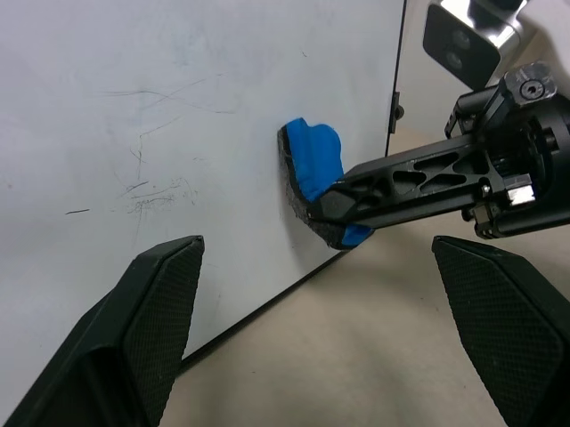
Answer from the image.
How far into the scene is the spot at (499, 391), counting from the camera? 72 mm
How far into the scene is the spot at (179, 291), counting from the camera? 82 mm
How far into the scene is the spot at (342, 77), counting from the camera? 187 mm
How far into the scene is the spot at (280, 399), counting from the camera? 149 mm
